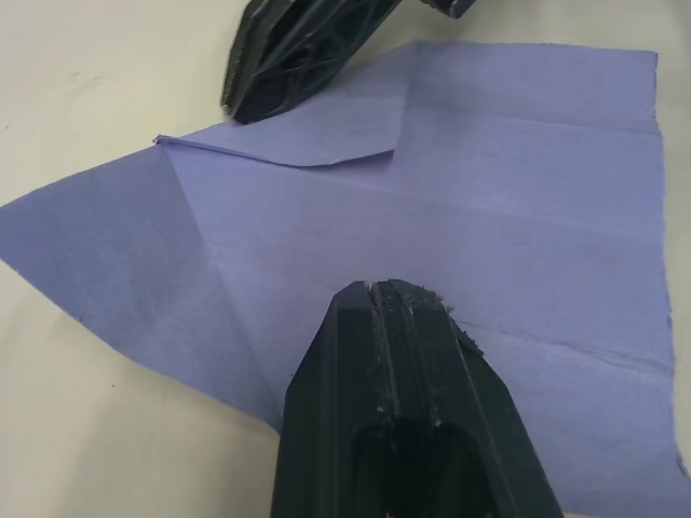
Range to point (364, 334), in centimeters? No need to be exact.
About 7 cm.
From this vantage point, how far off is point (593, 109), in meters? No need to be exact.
It's roughly 0.13 m from the lens.
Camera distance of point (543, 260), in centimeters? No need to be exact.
It's roughly 10 cm from the lens.
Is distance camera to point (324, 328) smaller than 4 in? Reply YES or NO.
YES
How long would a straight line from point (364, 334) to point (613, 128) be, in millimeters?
104 mm or so.
